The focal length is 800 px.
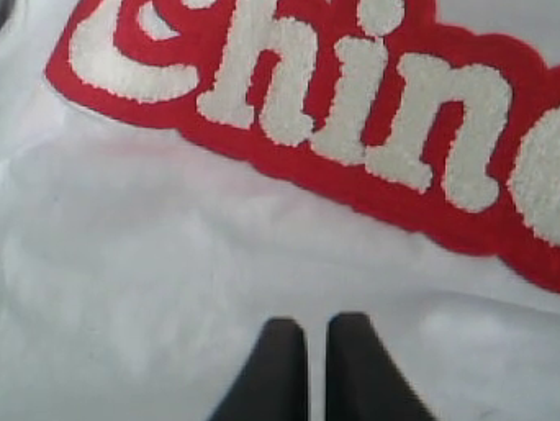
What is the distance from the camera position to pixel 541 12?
25.1 cm

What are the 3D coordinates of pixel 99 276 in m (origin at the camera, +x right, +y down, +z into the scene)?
(-0.070, 0.025, 0.318)

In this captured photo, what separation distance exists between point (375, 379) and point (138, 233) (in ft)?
0.749

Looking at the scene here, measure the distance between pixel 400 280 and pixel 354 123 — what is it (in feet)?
0.183

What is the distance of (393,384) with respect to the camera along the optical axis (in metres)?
0.096

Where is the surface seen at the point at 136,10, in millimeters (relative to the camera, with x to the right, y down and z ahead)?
(-56, -78, 313)

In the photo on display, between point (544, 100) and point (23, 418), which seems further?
point (23, 418)

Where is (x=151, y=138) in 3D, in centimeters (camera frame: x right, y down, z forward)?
(-5.0, -2.8, 31.5)

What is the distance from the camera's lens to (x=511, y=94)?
0.821ft

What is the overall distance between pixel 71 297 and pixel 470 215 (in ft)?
0.522

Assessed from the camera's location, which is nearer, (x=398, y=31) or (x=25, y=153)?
(x=398, y=31)

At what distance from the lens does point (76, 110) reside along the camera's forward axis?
326mm

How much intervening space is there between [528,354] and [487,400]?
0.020 meters

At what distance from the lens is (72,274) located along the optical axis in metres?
0.322

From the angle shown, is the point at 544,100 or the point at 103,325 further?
the point at 103,325

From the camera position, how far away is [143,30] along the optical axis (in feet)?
1.026

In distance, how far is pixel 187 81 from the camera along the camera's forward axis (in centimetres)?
30.7

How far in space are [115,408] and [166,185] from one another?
0.084m

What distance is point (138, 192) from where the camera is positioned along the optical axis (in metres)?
0.316

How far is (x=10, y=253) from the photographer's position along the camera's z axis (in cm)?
33.2
